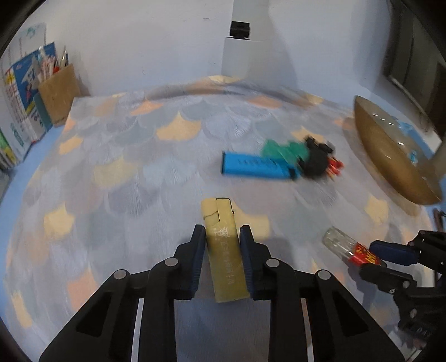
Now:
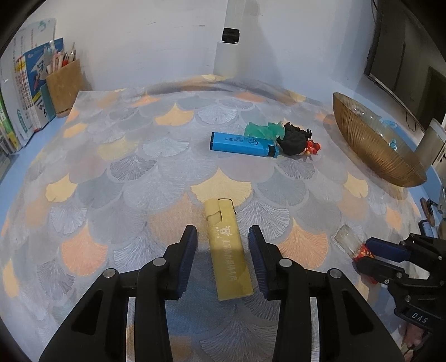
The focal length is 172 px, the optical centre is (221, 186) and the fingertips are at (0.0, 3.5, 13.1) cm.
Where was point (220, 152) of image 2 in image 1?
[233, 177]
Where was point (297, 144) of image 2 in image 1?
[320, 167]
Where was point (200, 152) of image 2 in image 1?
[209, 177]
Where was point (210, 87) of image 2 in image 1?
[219, 90]
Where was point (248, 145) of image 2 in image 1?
[266, 170]
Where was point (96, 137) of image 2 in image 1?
[92, 156]
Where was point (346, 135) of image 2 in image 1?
[366, 144]
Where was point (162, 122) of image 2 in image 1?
[165, 136]
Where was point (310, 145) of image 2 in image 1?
[331, 163]
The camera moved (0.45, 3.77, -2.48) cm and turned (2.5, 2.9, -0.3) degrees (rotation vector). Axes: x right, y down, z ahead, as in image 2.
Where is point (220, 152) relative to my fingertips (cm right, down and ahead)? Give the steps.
In image 1: (233, 177)
Lens distortion: small
Corrected for the turn = (233, 177) rotated by (-2.5, -2.9, 0.3) degrees = (224, 185)
Disparity in y = 185 - 152 = 33 px
Pixels from centre = 185 - 186 = -1 px
Depth = (focal length * move down - pixels from centre * move ahead) / disparity = (172 * 3.77 - (-1) * (-2.48)) / 33 = (648.44 - 2.48) / 33 = 645.96 / 33 = 19.6 cm
Right of the camera = (x - centre x) * depth / focal length = (220 - 221) * 19.6 / 172 = -0.1 cm
Down from the camera = (y - centre y) * depth / focal length = (152 - 186) * 19.6 / 172 = -3.9 cm
From the fingertips = (right, down, depth) - fingertips = (-0.1, -3.9, 19.6) - (0.0, 3.5, 13.1) = (-0.1, -7.4, 6.5) cm
Would the fingertips close on that exact spot? no
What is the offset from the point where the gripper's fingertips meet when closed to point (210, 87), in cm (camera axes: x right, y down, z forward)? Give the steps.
In image 1: (219, 90)
Lens distortion: too large to triangulate
Depth ≈ 26.9 cm
Right of the camera ≈ -1.8 cm
Down from the camera ≈ -17.6 cm
From the fingertips = (right, down, depth) - fingertips = (-1.8, -17.6, 26.9) - (0.0, 3.5, 13.1) = (-1.8, -21.1, 13.8) cm
Would the fingertips close on that exact spot? no
